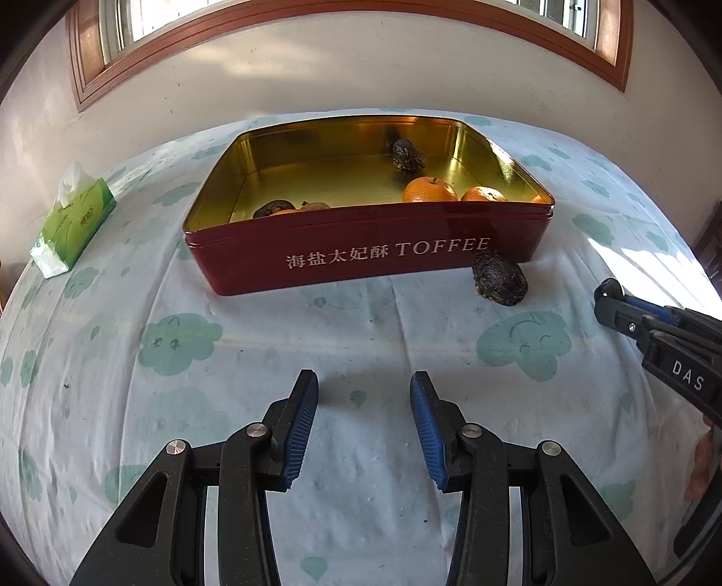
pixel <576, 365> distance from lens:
12.9 centimeters
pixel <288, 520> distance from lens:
9.0 centimeters
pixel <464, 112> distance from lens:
50.2 centimeters
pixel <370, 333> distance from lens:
14.6 centimeters
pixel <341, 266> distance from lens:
15.7 centimeters
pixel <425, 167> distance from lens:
25.9 centimeters
